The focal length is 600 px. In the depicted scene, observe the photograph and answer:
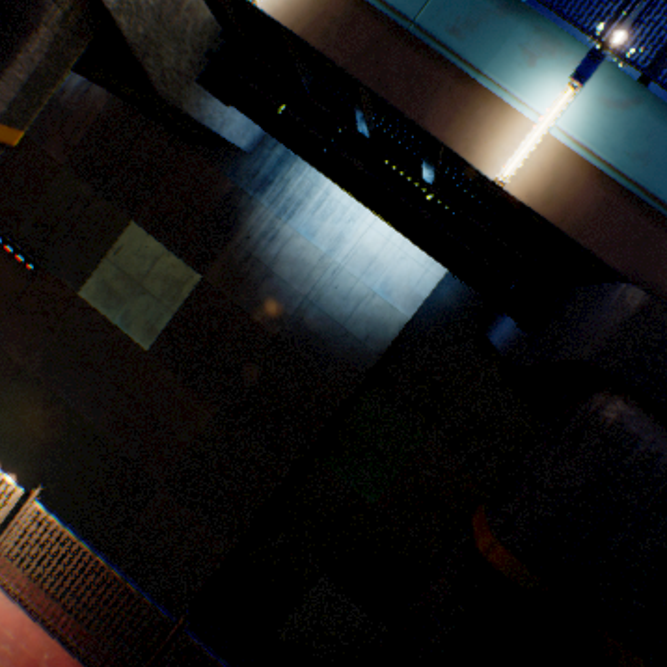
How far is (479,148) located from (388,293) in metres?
9.46

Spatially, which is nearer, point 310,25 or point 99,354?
point 310,25

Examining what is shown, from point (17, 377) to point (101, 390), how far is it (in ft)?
9.65

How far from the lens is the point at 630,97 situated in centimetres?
850

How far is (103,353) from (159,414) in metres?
2.72

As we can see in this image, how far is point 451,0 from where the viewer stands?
8801 millimetres

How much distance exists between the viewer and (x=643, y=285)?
28.9 ft

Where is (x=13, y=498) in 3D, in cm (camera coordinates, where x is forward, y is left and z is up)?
(828, 405, -202)

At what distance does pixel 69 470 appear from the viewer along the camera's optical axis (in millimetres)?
20749

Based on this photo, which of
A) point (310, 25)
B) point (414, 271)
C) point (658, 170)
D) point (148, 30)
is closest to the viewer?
point (658, 170)

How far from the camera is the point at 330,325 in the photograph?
61.5ft

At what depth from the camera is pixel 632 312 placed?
8257mm

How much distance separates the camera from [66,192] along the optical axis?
65.0ft

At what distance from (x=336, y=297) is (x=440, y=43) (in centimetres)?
1039

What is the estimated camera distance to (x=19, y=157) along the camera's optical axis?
1998cm

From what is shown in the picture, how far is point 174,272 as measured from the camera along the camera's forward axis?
1945 cm

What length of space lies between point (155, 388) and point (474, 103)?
14.5m

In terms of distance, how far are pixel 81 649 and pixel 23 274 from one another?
1516cm

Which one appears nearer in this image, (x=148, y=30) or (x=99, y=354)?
(x=148, y=30)

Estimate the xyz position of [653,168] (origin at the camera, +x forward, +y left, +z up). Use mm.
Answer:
(8561, -4904, 2544)

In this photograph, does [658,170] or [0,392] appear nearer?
[658,170]

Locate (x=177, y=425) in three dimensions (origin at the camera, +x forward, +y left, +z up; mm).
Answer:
(19959, 4887, -2776)

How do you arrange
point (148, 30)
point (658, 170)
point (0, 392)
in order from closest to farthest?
point (658, 170)
point (148, 30)
point (0, 392)
